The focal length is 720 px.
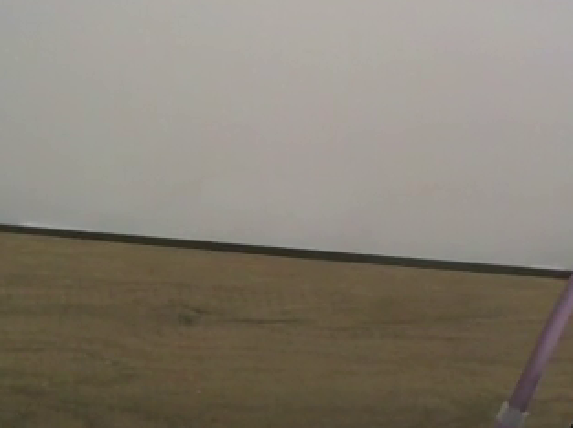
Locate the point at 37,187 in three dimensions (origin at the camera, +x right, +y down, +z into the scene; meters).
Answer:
(-0.218, -0.024, 0.630)

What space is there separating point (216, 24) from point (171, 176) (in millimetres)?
148

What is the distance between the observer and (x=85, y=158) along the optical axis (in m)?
0.622

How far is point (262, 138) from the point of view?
2.126 ft

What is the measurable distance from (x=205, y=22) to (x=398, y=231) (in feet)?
0.998

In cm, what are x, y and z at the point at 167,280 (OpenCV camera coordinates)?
(-10.0, 5.6, 61.2)

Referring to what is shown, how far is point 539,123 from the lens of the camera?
70.5 cm

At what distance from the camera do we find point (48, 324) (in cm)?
53.5

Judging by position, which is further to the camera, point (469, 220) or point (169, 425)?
point (469, 220)

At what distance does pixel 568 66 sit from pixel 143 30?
39.6cm

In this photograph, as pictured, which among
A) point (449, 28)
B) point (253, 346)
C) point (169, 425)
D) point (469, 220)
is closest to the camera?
point (169, 425)

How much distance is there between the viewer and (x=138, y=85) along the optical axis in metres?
0.593

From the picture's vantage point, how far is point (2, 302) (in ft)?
1.776

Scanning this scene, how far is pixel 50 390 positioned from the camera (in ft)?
1.600

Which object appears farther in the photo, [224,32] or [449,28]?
[449,28]

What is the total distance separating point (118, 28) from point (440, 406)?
0.393 metres

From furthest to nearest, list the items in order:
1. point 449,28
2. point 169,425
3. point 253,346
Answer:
point 449,28, point 253,346, point 169,425

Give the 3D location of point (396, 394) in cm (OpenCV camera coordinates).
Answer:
(8.7, 14.2, 57.1)

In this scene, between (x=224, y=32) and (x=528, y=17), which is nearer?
(x=224, y=32)

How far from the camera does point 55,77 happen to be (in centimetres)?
57.4

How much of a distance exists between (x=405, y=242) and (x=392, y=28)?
0.243 m

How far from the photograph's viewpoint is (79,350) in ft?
1.717

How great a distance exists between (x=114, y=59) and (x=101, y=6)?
0.045 meters
